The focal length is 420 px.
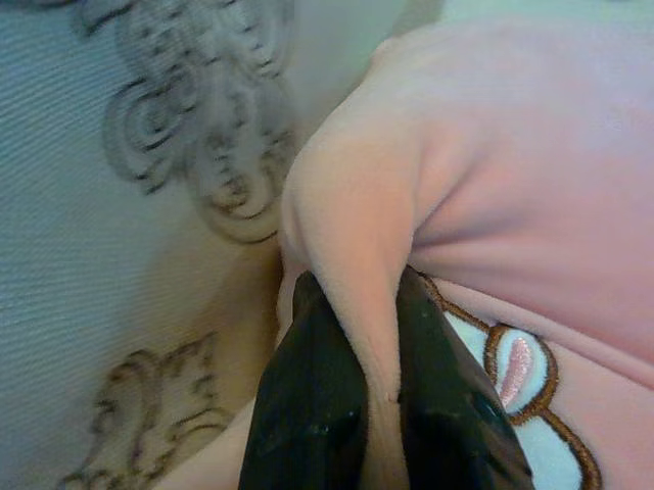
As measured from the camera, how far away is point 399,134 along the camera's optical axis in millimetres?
84

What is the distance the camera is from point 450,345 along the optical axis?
0.06m

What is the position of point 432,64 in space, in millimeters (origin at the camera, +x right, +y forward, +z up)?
(27, 111, 48)

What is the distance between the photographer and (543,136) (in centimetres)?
10.1

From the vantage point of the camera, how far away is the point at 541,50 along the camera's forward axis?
11.8 cm

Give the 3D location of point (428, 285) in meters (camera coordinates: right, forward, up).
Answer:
(0.022, 0.094, -0.009)

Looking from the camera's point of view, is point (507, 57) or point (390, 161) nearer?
point (390, 161)

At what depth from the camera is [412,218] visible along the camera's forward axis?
0.08 meters

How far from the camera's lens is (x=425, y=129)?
0.291 feet

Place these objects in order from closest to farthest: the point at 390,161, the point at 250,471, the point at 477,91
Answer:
the point at 250,471 < the point at 390,161 < the point at 477,91

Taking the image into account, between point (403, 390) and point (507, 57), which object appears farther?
point (507, 57)

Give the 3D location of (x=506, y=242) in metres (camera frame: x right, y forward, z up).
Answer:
(0.040, 0.094, 0.001)

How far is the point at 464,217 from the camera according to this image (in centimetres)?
9.2

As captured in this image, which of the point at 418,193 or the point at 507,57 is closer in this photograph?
the point at 418,193

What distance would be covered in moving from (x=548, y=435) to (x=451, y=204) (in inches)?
1.99

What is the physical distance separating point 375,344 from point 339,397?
0.01 metres

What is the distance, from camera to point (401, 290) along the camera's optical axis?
0.228 feet

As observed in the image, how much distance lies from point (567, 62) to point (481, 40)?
0.081 ft

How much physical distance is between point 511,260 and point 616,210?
30 mm

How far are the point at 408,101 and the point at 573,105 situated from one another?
0.160 feet

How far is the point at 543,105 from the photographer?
4.17 inches

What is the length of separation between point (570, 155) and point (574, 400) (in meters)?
0.06

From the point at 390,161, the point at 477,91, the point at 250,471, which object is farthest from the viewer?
the point at 477,91
